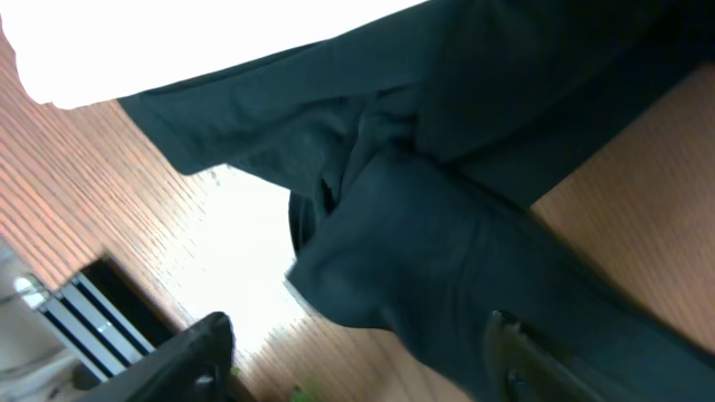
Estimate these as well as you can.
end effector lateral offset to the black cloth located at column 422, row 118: right by 3.4 centimeters
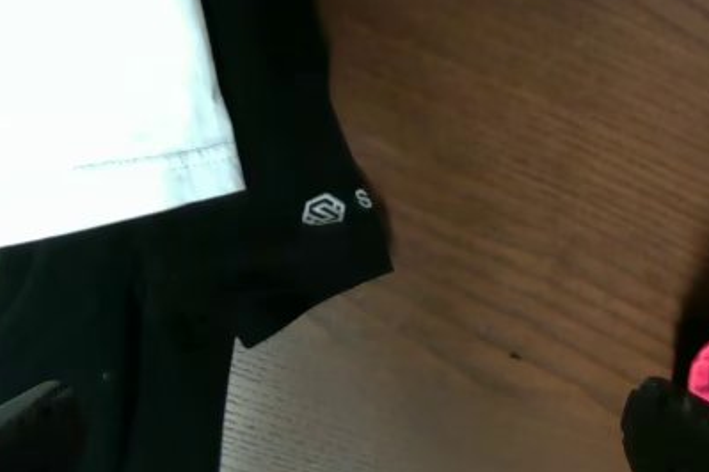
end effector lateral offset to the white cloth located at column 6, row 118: left by 13.6 centimeters
